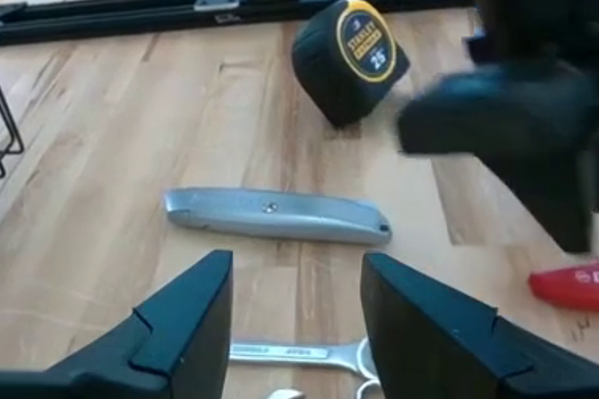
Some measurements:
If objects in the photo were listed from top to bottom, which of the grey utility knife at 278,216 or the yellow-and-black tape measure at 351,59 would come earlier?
the yellow-and-black tape measure

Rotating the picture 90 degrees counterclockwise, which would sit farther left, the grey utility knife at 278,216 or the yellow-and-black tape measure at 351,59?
the yellow-and-black tape measure

